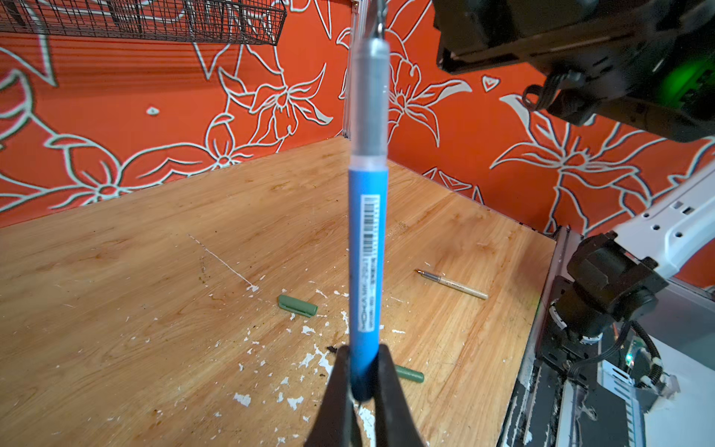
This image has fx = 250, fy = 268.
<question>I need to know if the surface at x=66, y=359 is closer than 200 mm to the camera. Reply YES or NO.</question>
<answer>NO</answer>
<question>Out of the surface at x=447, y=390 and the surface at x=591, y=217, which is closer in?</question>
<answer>The surface at x=447, y=390</answer>
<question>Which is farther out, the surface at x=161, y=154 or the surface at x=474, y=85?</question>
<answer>The surface at x=474, y=85</answer>
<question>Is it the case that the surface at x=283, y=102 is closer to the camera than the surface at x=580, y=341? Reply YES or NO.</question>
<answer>NO</answer>
